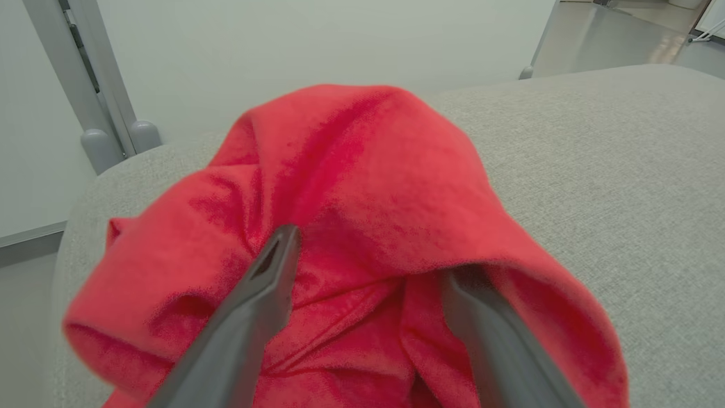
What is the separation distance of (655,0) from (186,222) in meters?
5.44

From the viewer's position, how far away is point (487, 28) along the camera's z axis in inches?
30.74

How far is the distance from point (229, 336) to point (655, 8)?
497.6 cm

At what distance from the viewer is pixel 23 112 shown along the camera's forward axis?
0.46 metres

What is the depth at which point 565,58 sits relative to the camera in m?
1.98

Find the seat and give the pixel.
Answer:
(639, 201)

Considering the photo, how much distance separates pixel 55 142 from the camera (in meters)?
0.50

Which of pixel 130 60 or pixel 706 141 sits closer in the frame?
pixel 706 141

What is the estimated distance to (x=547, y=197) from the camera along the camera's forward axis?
0.27 m

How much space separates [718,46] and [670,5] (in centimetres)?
147.3

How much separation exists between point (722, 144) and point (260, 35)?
63.7cm

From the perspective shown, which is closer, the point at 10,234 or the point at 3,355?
the point at 3,355

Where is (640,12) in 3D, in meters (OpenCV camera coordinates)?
(2.688, -1.856, 3.257)

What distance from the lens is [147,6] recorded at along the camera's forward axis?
455 millimetres

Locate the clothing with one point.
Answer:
[359, 165]

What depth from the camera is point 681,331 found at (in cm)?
19.6

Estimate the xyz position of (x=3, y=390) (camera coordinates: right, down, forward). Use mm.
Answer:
(-501, 262, 433)

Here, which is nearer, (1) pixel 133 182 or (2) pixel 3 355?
(1) pixel 133 182

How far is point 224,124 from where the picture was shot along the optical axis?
24.20 inches
